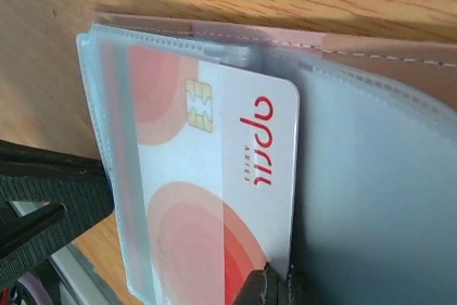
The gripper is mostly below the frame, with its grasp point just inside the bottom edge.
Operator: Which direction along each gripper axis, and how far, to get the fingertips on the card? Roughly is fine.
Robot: 1 cm to the left; 4 cm up; 1 cm forward.
